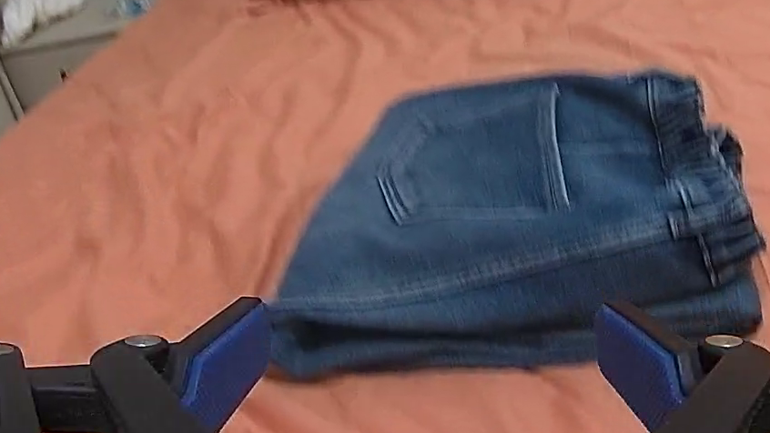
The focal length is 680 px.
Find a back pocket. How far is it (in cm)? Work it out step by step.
Location: (486, 160)
Edge pixels: (379, 167), (558, 149)
Apparent size = sqrt((558 - 379)^2 + (167 - 149)^2) = 180 px
Physical size: about 13.4 cm
Depth = focal length * physical size / apparent size = 680 * 13.4 / 180 = 50.6 cm
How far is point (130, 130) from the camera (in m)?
0.738
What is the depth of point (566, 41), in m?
0.766
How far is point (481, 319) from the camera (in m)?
0.386
